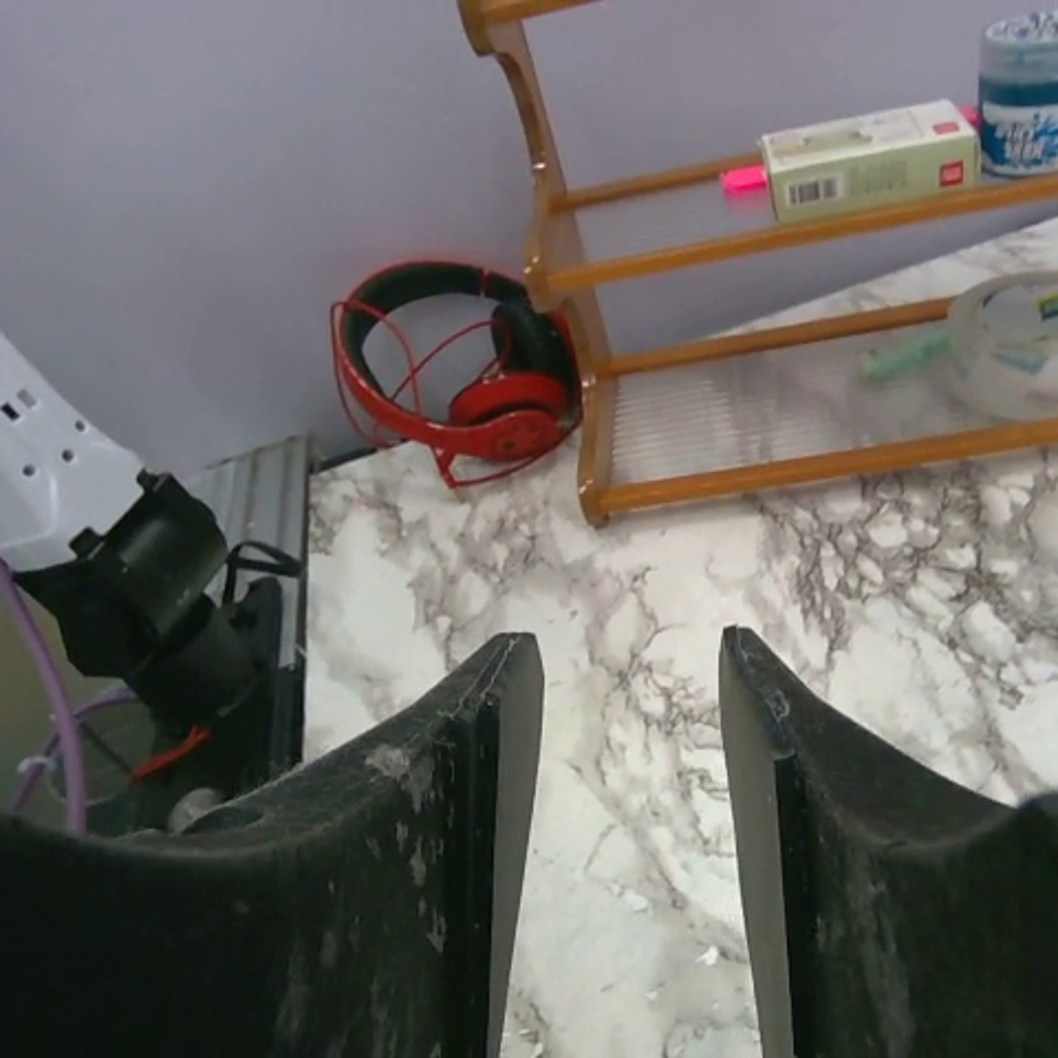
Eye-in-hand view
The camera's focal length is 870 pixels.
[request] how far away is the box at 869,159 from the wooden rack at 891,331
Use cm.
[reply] 20.1 cm
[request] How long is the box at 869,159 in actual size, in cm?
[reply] 11.2 cm
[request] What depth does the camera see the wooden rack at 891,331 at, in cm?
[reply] 65.3 cm
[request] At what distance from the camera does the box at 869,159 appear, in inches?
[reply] 18.4 in
